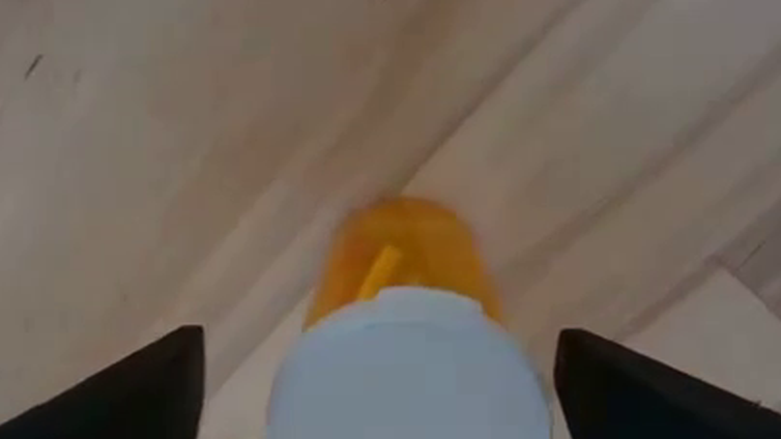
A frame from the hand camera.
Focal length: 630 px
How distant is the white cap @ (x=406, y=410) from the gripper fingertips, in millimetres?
approx. 18 millimetres
